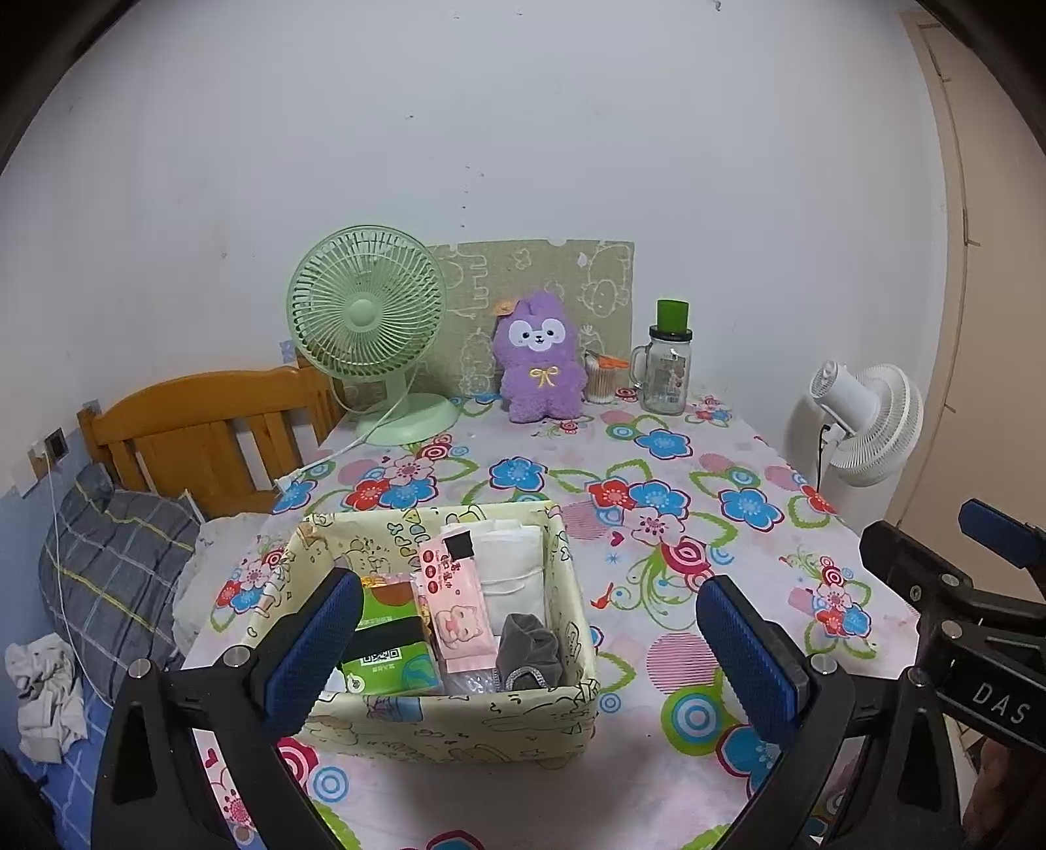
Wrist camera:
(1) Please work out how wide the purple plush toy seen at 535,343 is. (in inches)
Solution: 4.9
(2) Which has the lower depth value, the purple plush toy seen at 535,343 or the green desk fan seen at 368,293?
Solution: green desk fan
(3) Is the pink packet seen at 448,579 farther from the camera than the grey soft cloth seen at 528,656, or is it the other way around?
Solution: pink packet
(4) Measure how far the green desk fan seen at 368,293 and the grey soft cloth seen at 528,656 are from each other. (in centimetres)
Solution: 44.2
